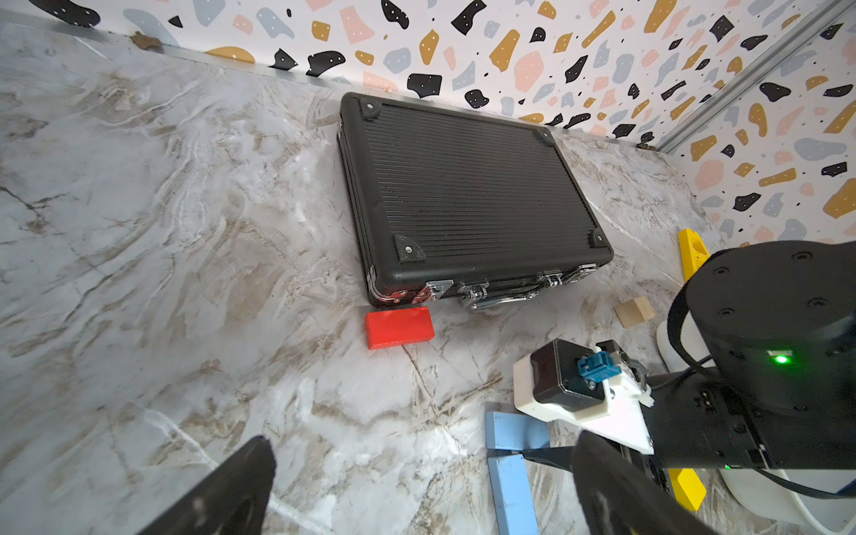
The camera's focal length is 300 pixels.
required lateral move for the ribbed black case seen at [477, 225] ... Right.
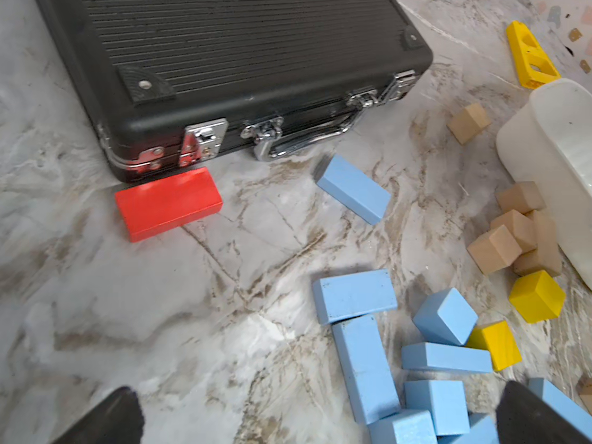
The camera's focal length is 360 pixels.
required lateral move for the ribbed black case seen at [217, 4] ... Left.
